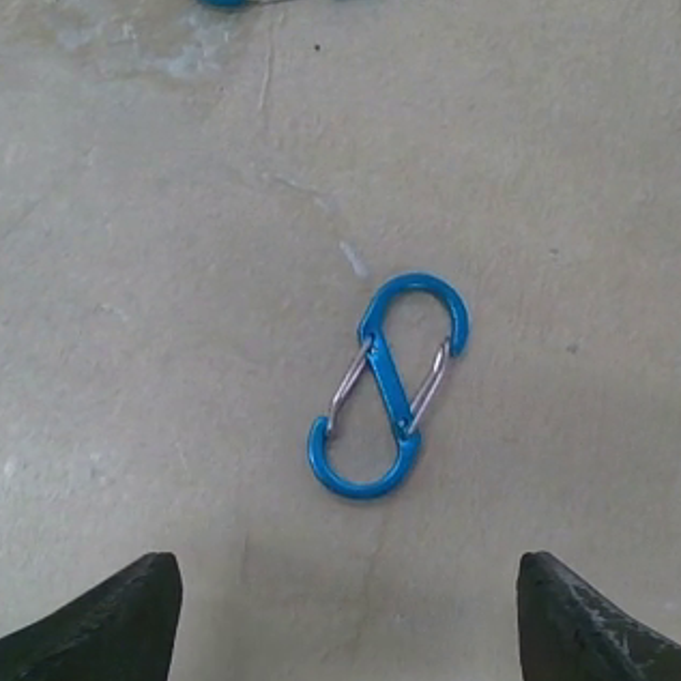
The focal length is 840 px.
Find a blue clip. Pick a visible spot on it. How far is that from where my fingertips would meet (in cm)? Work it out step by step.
Where the fingertips would meet: at (346, 573), depth ≈ 14.8 cm
Blue clip: at (404, 413), depth ≈ 18.0 cm
Ahead = object depth - fingertip depth = 18.0 - 14.8 = 3.2 cm
Right of the fingertips ≈ 1.1 cm
Down from the fingertips ≈ -2.9 cm
Distance = √(ahead² + right² + down²) = √(3.2² + 1.1² + (-2.9)²) = 4.5 cm
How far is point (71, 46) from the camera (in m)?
0.179
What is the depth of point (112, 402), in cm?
17.6
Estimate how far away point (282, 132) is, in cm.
18.5
